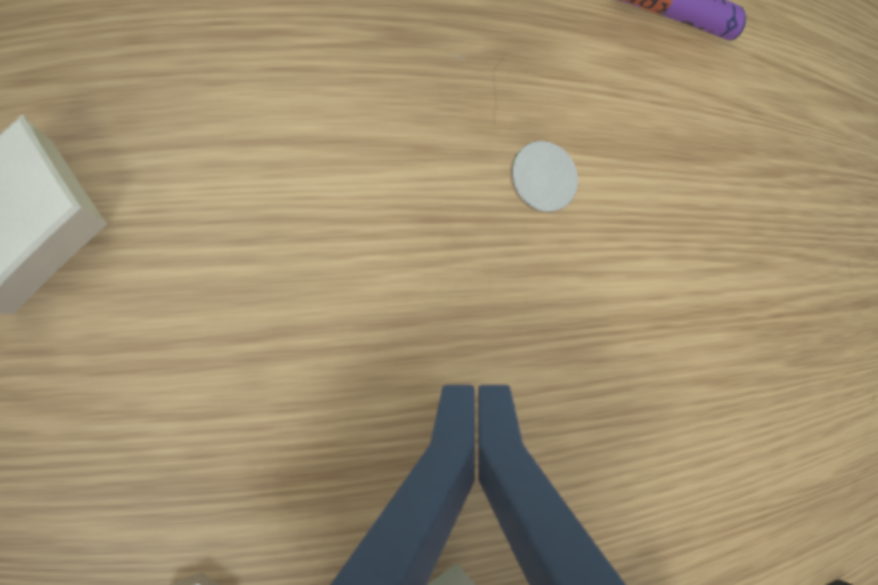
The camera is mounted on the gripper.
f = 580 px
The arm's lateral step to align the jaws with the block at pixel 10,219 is 3.7 inches left.
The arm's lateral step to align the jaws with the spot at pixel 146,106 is 3.2 inches left.
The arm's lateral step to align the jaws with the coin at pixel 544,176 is 0.8 inches right.
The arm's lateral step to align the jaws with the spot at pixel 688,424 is 2.6 inches right.
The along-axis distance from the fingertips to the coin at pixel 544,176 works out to 1.9 inches.
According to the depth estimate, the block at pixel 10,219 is 3.5 inches from the camera.
